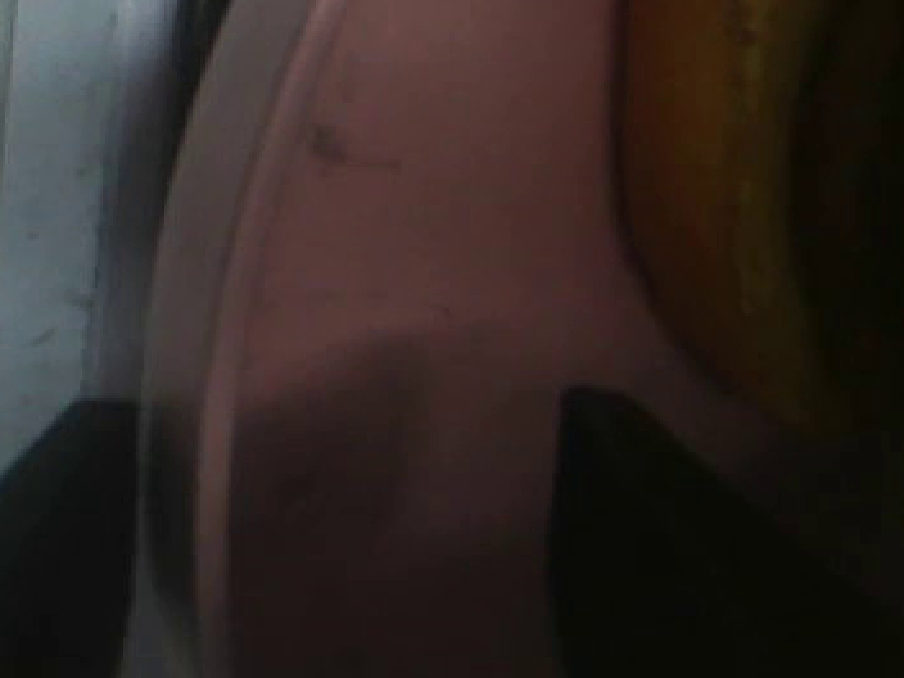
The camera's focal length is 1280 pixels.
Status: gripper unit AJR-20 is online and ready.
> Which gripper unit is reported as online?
AJR-20
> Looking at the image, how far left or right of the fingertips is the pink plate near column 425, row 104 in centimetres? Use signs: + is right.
1.1
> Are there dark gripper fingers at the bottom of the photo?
Yes, there are
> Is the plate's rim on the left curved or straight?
Curved
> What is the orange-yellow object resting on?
A pink plate
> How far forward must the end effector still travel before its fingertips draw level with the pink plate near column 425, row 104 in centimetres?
5.1
